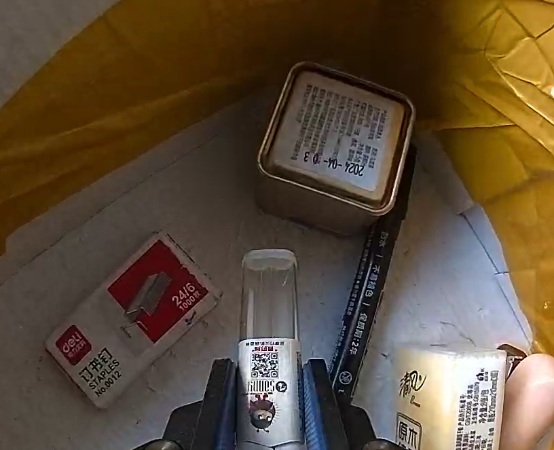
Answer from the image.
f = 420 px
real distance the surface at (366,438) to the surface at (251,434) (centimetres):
3.5
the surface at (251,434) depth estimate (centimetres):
10.1
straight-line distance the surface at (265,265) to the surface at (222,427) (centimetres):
5.4
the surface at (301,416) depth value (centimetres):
10.5
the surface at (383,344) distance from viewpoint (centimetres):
18.7
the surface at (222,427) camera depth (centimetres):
8.7
